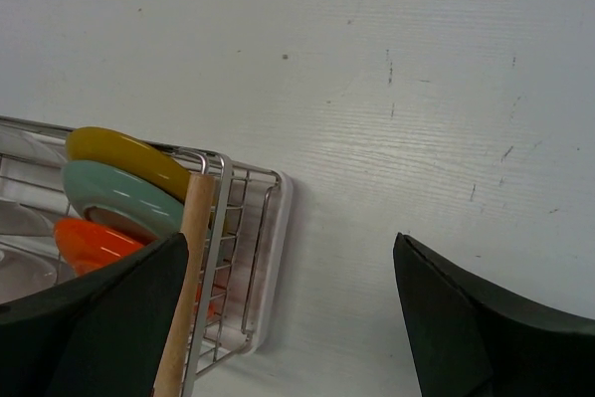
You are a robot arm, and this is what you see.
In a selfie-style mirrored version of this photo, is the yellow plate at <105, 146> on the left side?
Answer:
No.
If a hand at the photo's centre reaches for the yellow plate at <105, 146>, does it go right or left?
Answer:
Left.
